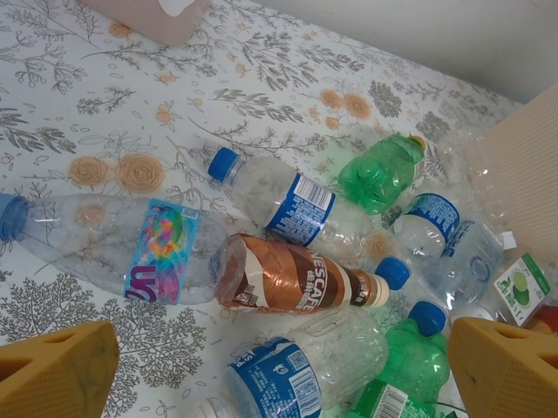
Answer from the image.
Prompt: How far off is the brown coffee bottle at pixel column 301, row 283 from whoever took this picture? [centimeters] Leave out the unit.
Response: 26.3

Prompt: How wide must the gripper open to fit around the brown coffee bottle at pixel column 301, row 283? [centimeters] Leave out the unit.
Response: 5.1

